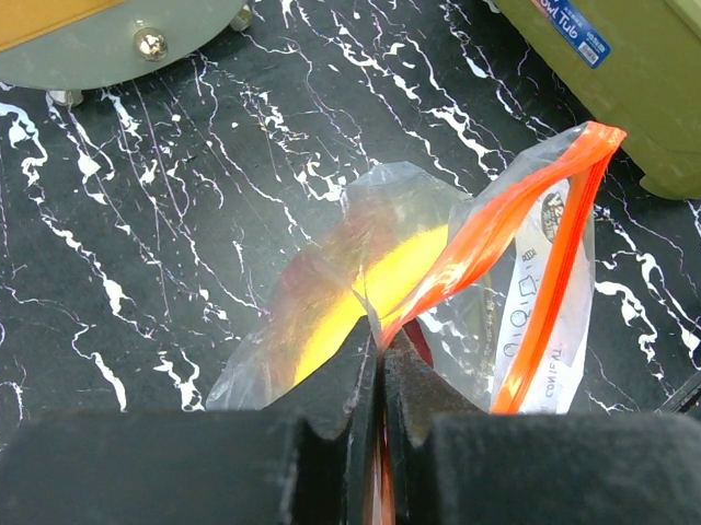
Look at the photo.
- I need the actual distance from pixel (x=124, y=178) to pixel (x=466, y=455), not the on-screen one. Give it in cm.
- Approx. 42.3 cm.
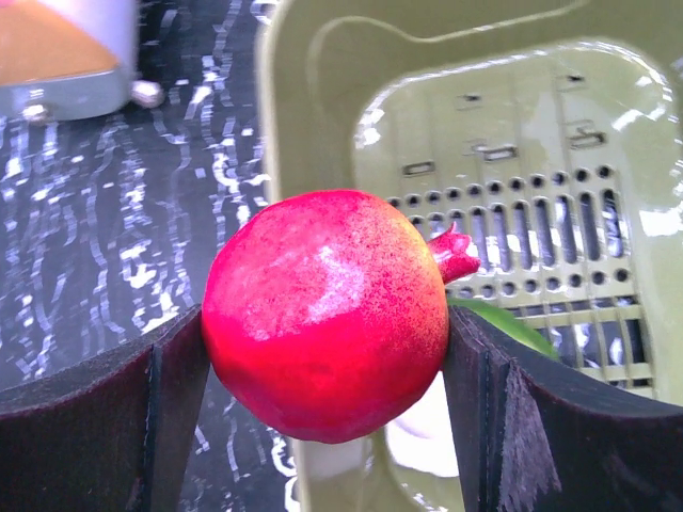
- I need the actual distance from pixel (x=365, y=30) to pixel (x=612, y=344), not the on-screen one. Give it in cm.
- Approx. 27.7 cm.
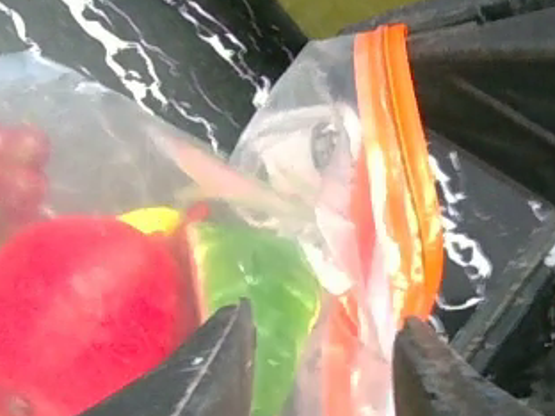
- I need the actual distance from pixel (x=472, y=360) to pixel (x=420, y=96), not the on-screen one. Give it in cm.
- Approx. 33.2 cm.
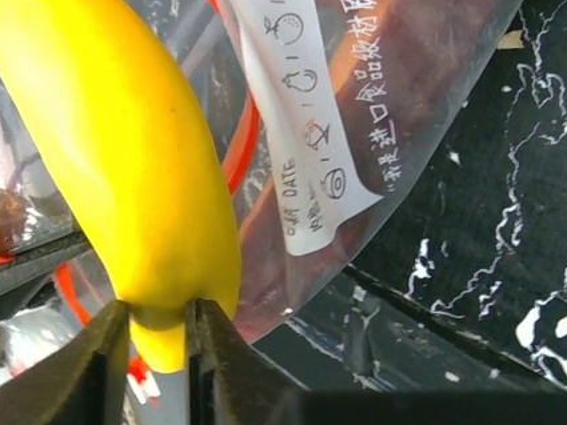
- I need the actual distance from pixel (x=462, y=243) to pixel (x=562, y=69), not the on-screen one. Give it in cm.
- Approx. 10.1 cm.
